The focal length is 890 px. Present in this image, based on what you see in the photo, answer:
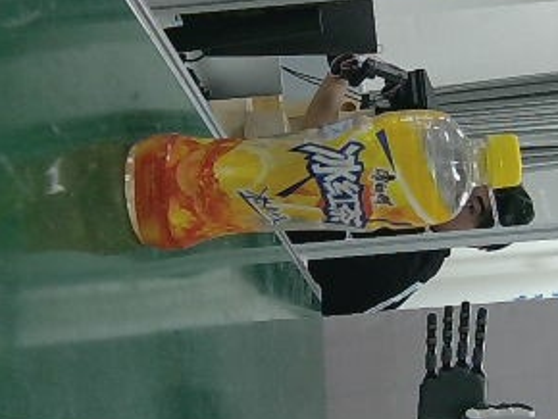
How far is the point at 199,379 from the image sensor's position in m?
0.638

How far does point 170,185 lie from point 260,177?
0.051 m

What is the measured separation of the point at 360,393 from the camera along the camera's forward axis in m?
1.851

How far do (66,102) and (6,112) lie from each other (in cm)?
6.8

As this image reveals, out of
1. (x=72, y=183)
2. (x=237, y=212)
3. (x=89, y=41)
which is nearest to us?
(x=72, y=183)

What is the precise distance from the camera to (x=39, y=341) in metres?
0.360

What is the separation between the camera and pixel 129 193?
0.495m

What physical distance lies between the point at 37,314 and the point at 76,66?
0.130 meters

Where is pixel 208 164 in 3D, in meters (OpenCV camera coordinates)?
(-0.039, -0.026, 0.510)

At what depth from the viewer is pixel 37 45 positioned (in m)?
0.386

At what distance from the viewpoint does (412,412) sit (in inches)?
71.78

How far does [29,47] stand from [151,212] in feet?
0.486

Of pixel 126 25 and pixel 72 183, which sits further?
pixel 126 25

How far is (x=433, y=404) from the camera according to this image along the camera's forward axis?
1433 millimetres

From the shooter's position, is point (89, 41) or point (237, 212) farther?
point (237, 212)

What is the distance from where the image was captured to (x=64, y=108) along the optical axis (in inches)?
16.18

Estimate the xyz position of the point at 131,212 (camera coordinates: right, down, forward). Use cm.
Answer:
(-8.0, 0.2, 49.8)

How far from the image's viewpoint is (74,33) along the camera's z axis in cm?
43.5

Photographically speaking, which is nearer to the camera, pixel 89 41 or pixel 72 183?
pixel 72 183

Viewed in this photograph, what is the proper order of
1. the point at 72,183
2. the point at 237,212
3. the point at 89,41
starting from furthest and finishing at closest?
the point at 237,212 > the point at 89,41 > the point at 72,183

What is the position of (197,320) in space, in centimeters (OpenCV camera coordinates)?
(-5.8, 7.9, 64.4)

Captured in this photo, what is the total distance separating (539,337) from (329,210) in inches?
57.36

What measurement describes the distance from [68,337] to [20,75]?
0.367 feet
